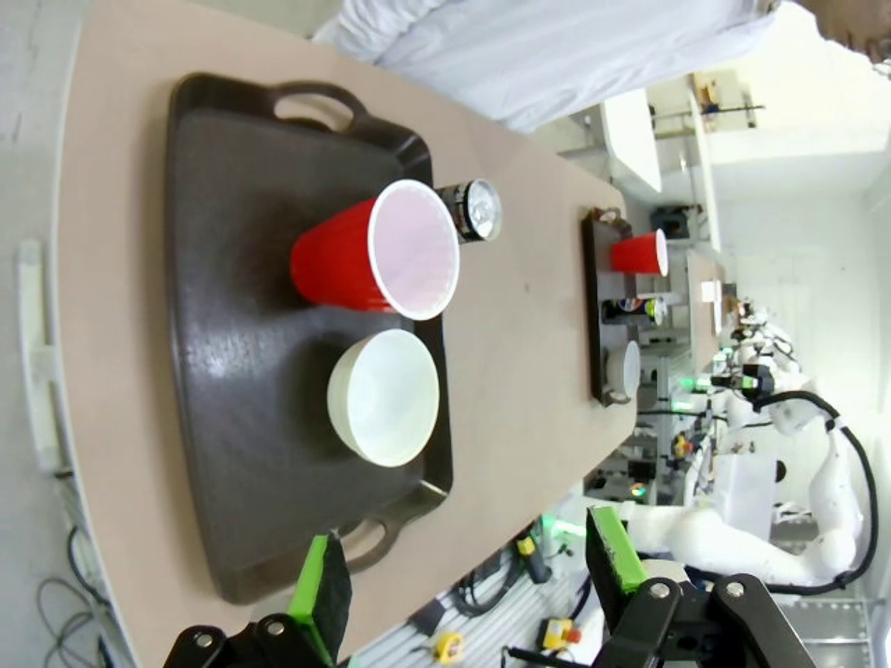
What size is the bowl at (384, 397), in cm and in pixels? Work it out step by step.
Physical span: about 11.1 cm
Opposite edges: (382, 331), (382, 465)
Apparent span = 465 - 331 = 134 px
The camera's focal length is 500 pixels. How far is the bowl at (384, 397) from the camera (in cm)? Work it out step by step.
Distance from the camera = focal length * physical span / apparent span = 500 * 11.1 / 134 = 41.4 cm
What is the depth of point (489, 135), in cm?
67.7
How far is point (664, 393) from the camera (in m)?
2.482
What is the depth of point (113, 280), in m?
0.290
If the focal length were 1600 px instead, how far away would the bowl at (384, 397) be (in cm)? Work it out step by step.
Distance from the camera = focal length * physical span / apparent span = 1600 * 11.1 / 134 = 132.5 cm
